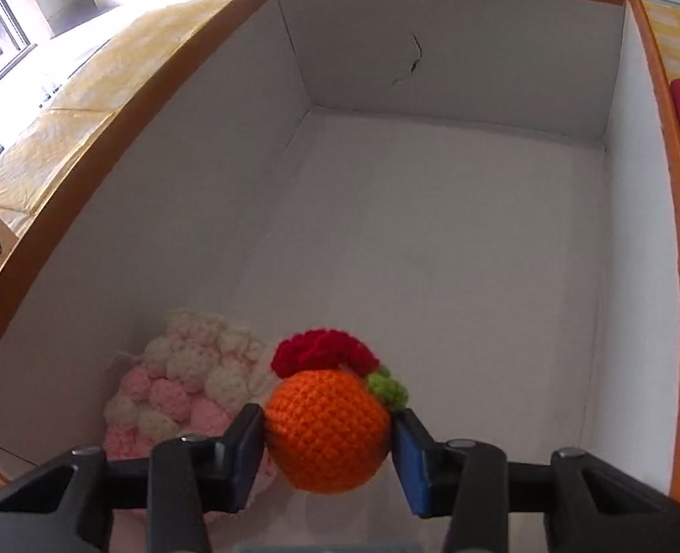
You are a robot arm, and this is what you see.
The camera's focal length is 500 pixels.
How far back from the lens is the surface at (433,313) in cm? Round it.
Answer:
That's 24 centimeters.
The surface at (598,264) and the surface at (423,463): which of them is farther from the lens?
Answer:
The more distant is the surface at (598,264).
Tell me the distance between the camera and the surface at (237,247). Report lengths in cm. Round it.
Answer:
Roughly 28 centimeters from the viewpoint.
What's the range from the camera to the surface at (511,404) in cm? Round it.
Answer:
20 centimeters from the camera.
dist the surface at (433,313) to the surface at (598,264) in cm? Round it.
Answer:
I'd say 9 centimeters.
